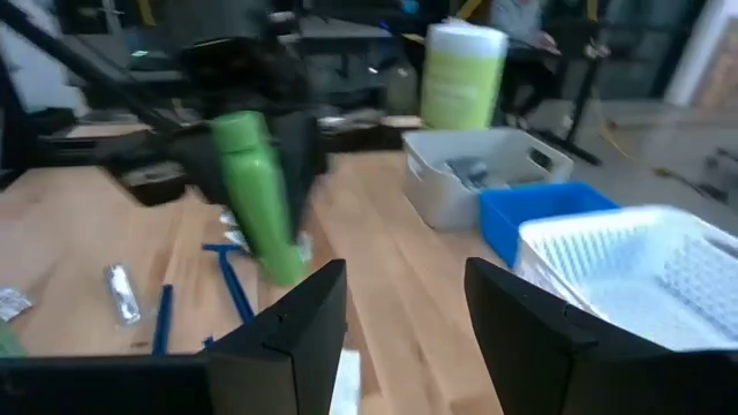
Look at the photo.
**Sorting the image centre and the small green bottle at (x=251, y=173) by x ascending, which comes first, the object or the centre?
[a] the centre [b] the object**
[b]

**Which way should the blue bin at (x=521, y=203) slide to get farther from the centre of the photo, left or right?
[a] right [b] left**
[a]

